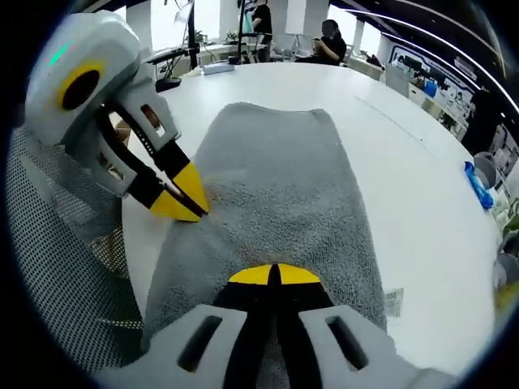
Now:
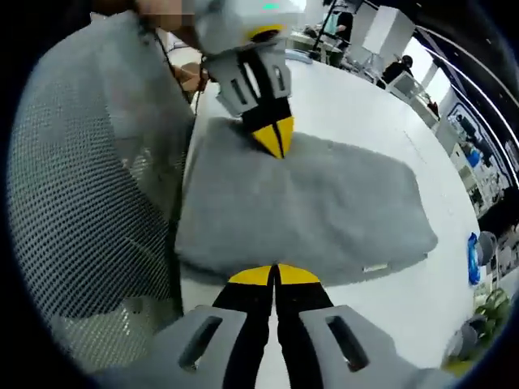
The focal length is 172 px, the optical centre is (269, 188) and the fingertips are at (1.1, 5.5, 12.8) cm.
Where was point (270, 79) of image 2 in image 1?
[141, 128]
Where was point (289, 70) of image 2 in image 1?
[164, 102]
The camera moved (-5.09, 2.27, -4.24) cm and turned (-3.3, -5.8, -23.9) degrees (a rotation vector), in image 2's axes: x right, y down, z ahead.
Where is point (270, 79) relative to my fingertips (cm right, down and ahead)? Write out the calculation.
Match in image 1: (141, 128)
Lens distortion: too large to triangulate
Estimated depth ~ 14.4 cm
Right of the camera ~ 0.1 cm
Down from the camera ~ -10.7 cm
From the fingertips = (right, down, depth) - fingertips = (0.1, -10.7, 14.4) - (1.1, 5.5, 12.8) = (-1.0, -16.2, 1.6) cm
Between the fingers? no
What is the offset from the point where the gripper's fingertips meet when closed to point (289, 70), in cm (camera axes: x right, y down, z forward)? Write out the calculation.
Match in image 1: (164, 102)
Lens distortion: too large to triangulate
Estimated depth ~ 14.6 cm
Right of the camera ~ 2.1 cm
Down from the camera ~ -12.2 cm
From the fingertips = (right, down, depth) - fingertips = (2.1, -12.2, 14.6) - (1.1, 5.5, 12.8) = (1.0, -17.7, 1.8) cm
Between the fingers? no
